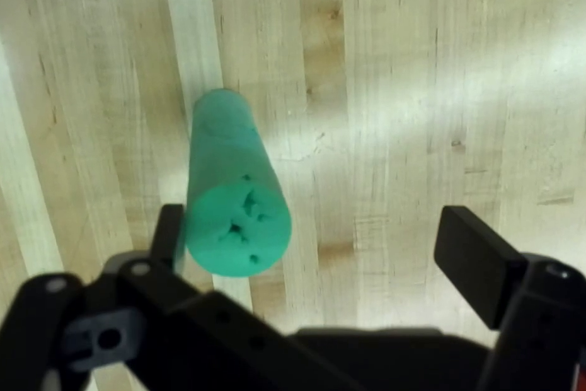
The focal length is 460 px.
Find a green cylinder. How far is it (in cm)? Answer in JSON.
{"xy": [237, 212], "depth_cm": 15.7}
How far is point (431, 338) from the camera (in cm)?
9.3
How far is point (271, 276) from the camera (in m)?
0.348
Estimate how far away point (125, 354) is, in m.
0.114
